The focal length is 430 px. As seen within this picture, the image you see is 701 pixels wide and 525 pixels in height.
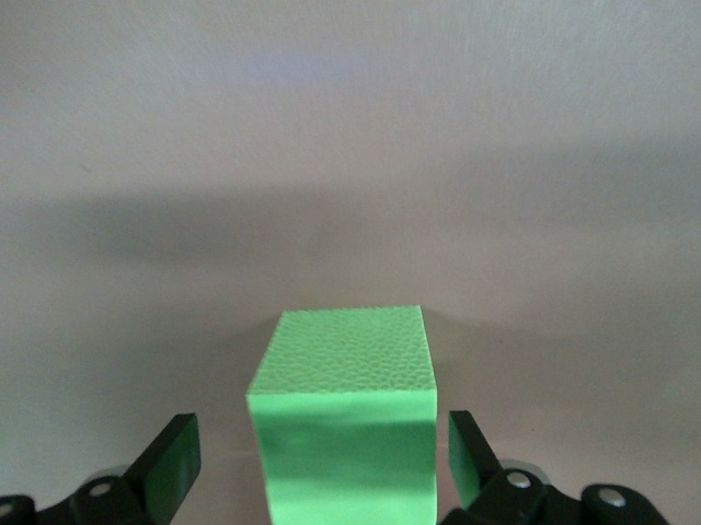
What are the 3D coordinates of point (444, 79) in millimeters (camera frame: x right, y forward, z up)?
(34, 156, 69)

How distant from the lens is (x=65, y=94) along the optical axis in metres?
0.17

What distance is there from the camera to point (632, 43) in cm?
14.9

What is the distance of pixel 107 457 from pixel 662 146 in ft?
1.00

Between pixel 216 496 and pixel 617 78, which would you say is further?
pixel 216 496

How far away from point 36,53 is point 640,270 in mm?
256

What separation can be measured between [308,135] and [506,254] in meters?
0.10

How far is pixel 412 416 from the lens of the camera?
13.0 cm

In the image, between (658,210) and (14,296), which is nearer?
(658,210)

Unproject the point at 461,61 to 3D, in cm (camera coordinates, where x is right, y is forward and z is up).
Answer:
(4.0, 15.4, 7.4)

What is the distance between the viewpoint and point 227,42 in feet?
0.51

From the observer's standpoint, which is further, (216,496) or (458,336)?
(216,496)

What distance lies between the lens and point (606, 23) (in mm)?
147

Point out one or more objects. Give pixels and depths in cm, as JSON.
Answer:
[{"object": "green block", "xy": [344, 420], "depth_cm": 13.2}]

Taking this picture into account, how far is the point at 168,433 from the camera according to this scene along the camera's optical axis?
0.433 feet

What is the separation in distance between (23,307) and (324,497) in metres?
0.17

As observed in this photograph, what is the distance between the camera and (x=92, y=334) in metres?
0.20

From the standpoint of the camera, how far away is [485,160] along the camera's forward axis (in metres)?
0.17
